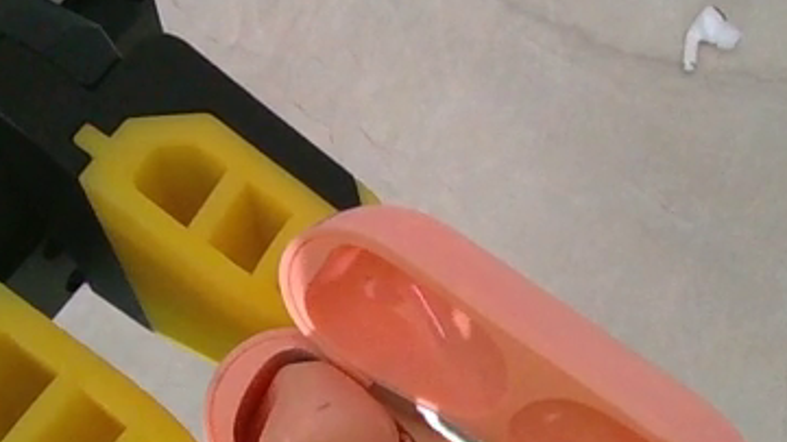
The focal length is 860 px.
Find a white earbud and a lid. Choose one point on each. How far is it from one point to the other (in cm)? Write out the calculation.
White earbud: pixel (713, 31), depth ~ 41.4 cm
Lid: pixel (400, 299), depth ~ 10.1 cm
Gap in the image plane ~ 20.2 cm
Depth gap = 41.4 - 10.1 = 31.3 cm
Distance = sqrt(gap in the image plane**2 + depth gap**2) = sqrt(20.2**2 + 31.3**2) = 37.3 cm
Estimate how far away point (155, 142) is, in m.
0.116
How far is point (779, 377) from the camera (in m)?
0.361
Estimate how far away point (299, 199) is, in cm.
11.8
